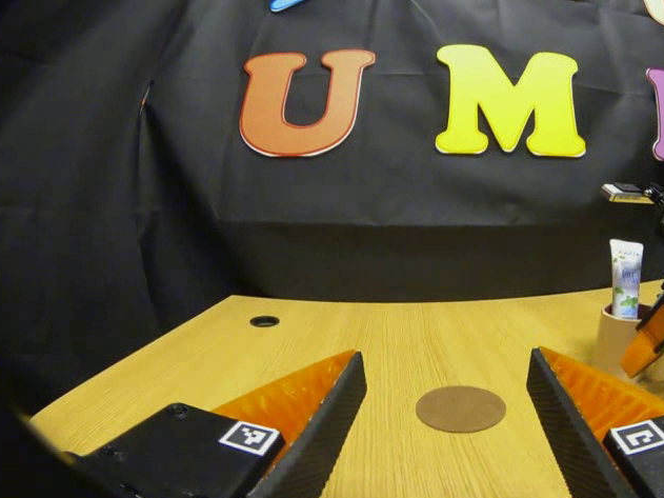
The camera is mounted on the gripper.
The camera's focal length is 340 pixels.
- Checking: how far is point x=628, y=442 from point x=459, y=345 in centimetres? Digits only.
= 47.2
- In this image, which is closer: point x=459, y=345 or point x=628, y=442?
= point x=628, y=442
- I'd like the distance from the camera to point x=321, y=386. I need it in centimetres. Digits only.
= 13.0
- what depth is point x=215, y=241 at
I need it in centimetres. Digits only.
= 71.3
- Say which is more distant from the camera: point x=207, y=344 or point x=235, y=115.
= point x=235, y=115
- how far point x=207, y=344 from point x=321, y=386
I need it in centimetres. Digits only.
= 47.6
